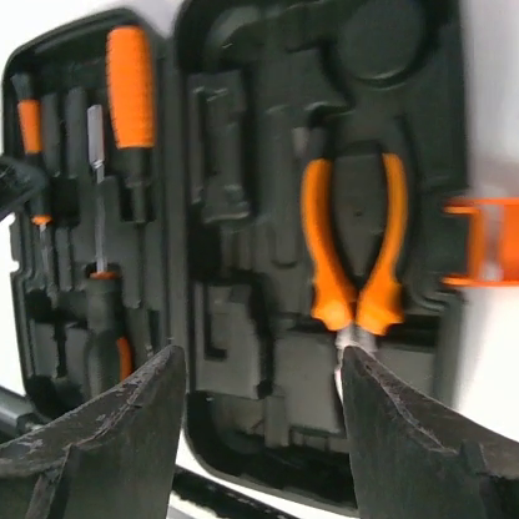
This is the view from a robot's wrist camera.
- How long is the orange-handled driver at (130,71) in actual size?
- About 0.107 m.
- Which is the more distant of the screwdriver at (107,352) and the pliers?
- The screwdriver.
- Find the real distance, not the image one, between the screwdriver at (107,352) and the pliers at (379,311).
- About 0.177 m.
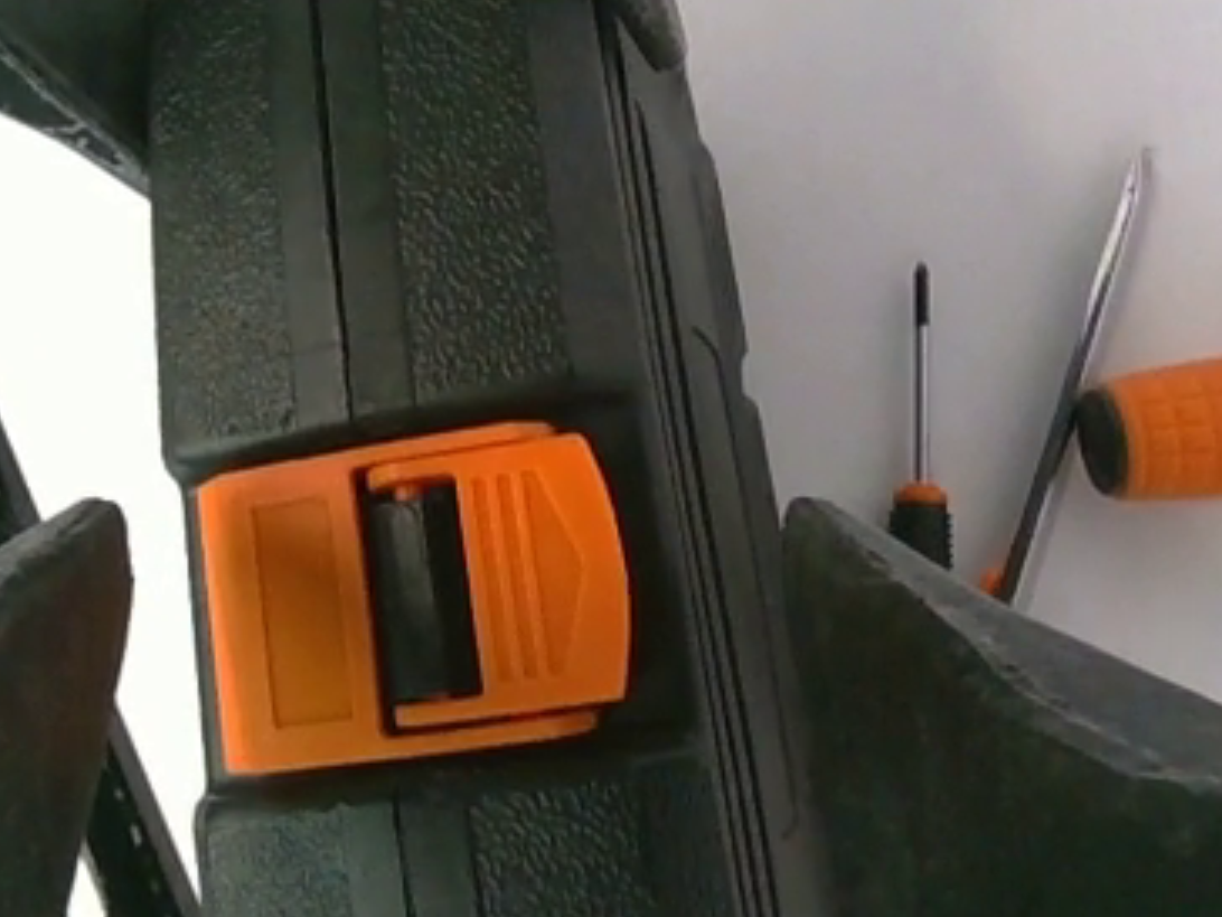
- How long is the orange latch in actual size?
- About 0.051 m.
